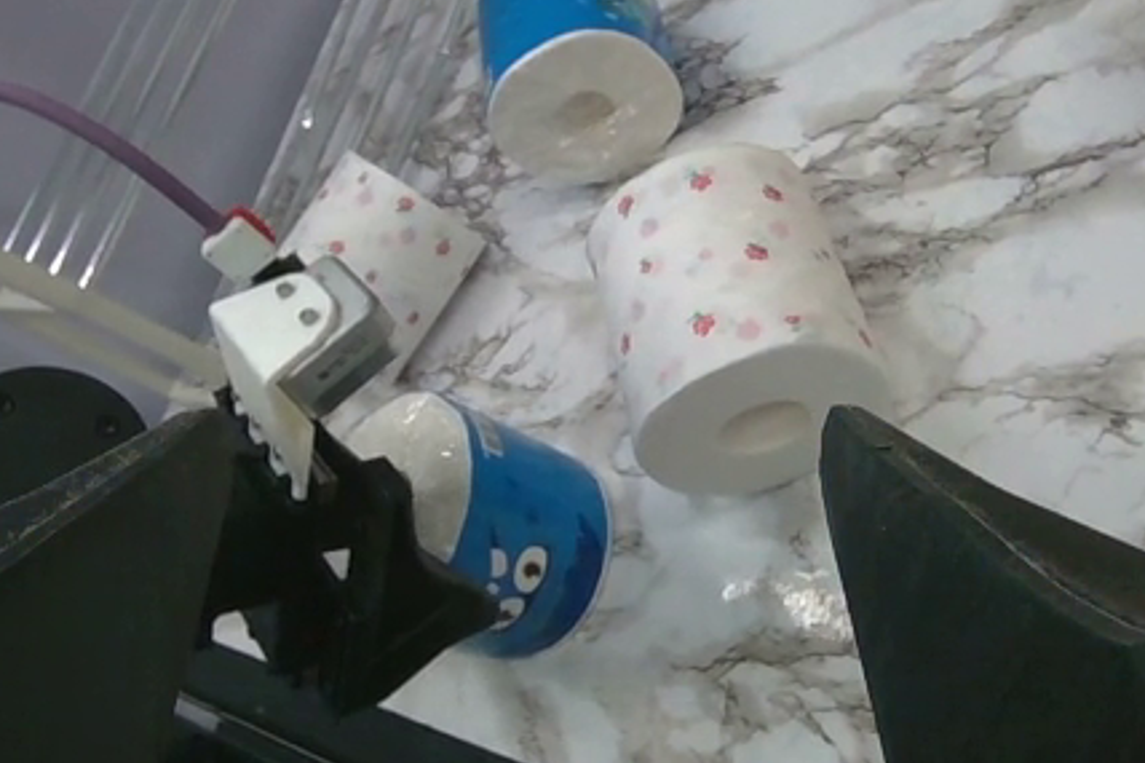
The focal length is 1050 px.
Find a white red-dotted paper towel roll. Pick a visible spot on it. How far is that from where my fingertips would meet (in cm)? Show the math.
Where the fingertips would meet: at (517, 439), depth ≈ 14.9 cm
White red-dotted paper towel roll: at (734, 314), depth ≈ 40.7 cm
Ahead = object depth − fingertip depth = 40.7 − 14.9 = 25.8 cm
Right of the fingertips ≈ 7.3 cm
Down from the fingertips ≈ -1.4 cm
Distance = √(ahead² + right² + down²) = √(25.8² + 7.3² + (-1.4)²) = 26.8 cm
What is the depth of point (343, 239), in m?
0.633
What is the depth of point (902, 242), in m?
0.494
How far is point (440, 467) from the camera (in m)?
0.458
